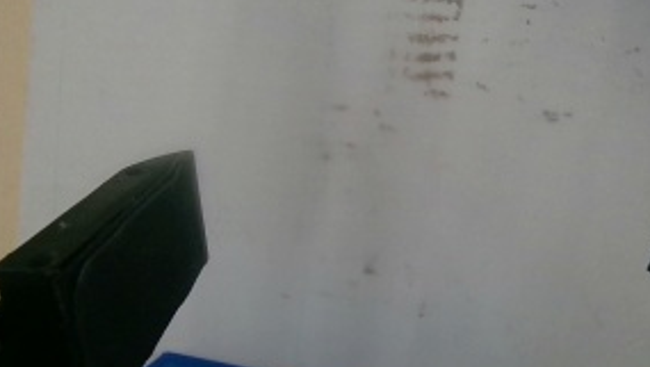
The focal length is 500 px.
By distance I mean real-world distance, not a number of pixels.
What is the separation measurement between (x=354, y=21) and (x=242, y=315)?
0.660 feet

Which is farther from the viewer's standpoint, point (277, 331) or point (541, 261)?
point (277, 331)

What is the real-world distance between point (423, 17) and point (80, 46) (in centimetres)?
22.3

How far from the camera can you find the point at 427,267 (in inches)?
11.97

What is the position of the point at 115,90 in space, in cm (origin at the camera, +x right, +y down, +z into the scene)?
(-13.5, -6.1, 33.6)

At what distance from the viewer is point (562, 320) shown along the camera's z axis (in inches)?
11.39

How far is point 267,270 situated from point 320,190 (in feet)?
0.207

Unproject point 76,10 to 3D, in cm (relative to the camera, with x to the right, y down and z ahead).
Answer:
(-16.1, -11.3, 33.4)

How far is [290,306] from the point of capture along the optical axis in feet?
1.075

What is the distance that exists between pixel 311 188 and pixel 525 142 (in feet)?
0.437

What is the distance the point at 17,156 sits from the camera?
361 mm

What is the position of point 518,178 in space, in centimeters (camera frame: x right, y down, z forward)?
(11.6, -0.3, 28.4)

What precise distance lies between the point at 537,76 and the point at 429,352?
0.595 feet

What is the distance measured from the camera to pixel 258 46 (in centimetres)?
31.0

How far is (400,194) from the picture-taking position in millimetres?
302

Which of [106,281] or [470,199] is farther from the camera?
[470,199]

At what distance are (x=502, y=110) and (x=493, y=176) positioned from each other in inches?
1.56

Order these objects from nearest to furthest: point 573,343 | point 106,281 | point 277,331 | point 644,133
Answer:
point 106,281, point 644,133, point 573,343, point 277,331

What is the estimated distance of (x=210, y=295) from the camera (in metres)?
0.339

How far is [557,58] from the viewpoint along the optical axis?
10.66 inches

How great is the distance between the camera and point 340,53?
299 millimetres

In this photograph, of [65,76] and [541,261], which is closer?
[541,261]

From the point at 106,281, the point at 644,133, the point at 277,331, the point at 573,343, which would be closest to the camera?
the point at 106,281
